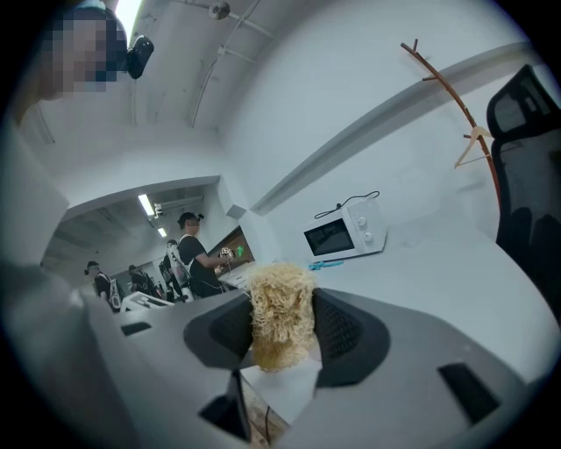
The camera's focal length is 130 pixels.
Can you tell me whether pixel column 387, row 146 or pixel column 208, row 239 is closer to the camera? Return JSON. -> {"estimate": "pixel column 387, row 146"}
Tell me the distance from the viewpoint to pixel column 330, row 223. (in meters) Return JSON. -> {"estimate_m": 0.640}
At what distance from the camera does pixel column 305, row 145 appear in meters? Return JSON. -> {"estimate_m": 0.963}
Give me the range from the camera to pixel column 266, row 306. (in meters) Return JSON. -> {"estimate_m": 0.089}
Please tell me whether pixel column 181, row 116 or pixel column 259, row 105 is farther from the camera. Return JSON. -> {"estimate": "pixel column 181, row 116"}
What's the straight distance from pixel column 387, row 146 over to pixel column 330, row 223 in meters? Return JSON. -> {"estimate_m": 0.684}
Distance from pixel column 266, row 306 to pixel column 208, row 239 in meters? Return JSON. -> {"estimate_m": 4.470}
